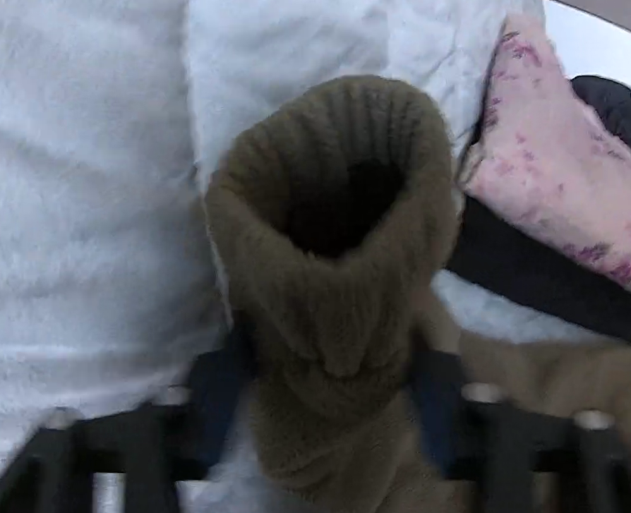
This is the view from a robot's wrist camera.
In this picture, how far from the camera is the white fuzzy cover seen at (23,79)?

6 centimetres

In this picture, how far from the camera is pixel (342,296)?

8 centimetres

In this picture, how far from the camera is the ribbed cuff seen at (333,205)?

13 centimetres

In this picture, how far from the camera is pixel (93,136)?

8 centimetres

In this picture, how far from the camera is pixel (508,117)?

29 centimetres

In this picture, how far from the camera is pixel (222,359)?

10 centimetres

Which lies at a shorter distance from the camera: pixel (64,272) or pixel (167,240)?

pixel (64,272)

